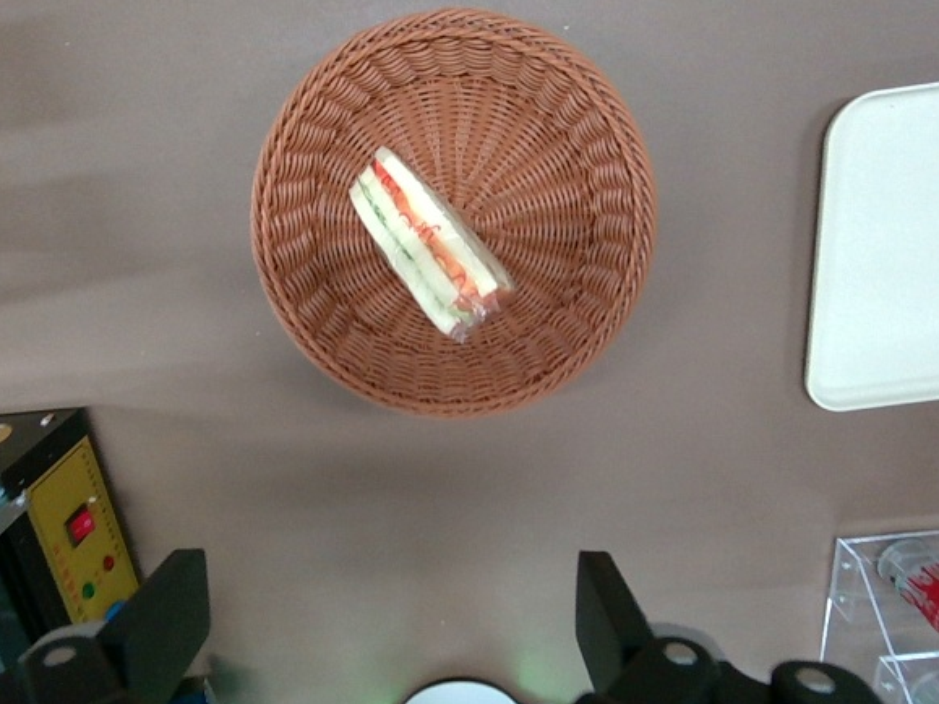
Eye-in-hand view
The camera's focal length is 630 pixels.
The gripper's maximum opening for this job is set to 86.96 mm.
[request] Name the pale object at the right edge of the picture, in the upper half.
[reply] a white rectangular tray
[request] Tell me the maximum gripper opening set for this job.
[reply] 86.96 mm
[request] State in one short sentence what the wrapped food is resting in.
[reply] The wrapped sandwich is in the round woven basket.
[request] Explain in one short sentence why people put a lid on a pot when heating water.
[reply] A lid traps heat and steam, so the water boils sooner.
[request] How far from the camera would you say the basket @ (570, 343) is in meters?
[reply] 0.502 m
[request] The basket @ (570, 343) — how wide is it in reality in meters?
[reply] 0.292 m
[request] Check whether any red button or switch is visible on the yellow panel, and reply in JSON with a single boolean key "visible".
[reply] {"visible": true}
